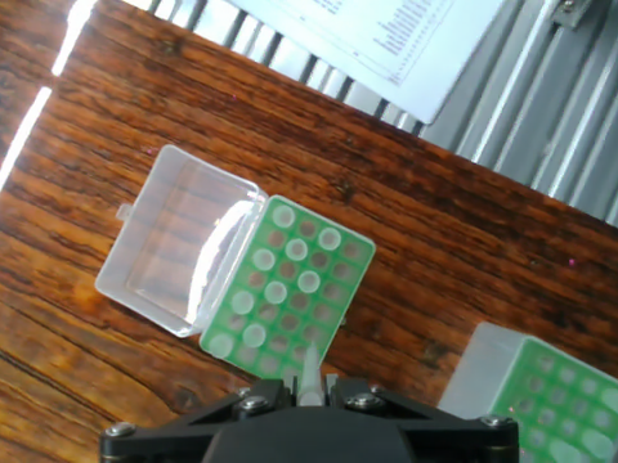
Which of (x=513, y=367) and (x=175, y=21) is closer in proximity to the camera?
(x=513, y=367)

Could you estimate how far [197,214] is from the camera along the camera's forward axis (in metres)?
0.495

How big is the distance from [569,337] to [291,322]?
29.0 centimetres

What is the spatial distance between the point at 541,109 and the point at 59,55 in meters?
0.462

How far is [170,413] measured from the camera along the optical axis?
21.64 inches

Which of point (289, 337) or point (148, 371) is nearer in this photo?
point (289, 337)

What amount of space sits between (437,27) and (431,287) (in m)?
0.247

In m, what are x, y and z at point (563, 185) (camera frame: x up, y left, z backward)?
(0.043, -0.242, -0.549)

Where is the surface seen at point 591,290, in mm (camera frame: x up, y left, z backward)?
(-55, -265, -544)

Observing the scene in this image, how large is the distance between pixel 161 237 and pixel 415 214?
0.233 meters

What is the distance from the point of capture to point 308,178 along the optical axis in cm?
55.3

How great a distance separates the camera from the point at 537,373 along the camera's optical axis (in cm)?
41.4

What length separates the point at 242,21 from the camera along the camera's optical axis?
0.558 meters

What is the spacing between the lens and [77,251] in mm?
555

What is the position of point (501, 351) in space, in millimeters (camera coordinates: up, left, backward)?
(-101, -161, -486)

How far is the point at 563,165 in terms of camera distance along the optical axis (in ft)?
1.805

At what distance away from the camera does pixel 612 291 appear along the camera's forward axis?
544 millimetres

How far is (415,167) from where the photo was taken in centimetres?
55.1

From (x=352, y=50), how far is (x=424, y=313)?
25.9 cm

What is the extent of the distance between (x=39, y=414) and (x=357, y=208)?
1.162 feet

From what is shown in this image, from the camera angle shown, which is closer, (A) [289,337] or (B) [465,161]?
(A) [289,337]
